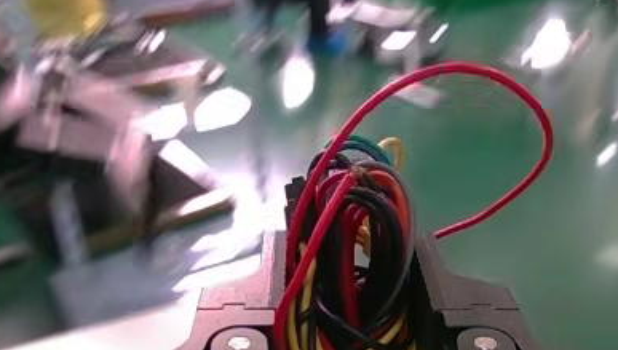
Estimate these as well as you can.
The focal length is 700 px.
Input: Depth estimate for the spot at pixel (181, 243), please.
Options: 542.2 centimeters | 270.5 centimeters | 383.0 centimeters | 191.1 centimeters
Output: 191.1 centimeters
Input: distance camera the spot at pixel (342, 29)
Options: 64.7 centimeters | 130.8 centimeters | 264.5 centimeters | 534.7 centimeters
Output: 534.7 centimeters
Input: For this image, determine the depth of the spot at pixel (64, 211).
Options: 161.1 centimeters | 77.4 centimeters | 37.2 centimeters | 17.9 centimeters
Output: 161.1 centimeters
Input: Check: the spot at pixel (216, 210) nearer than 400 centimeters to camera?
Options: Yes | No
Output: Yes
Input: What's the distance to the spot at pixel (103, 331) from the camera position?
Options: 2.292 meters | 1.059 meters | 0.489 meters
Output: 1.059 meters
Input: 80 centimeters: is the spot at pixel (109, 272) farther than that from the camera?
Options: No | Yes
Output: Yes
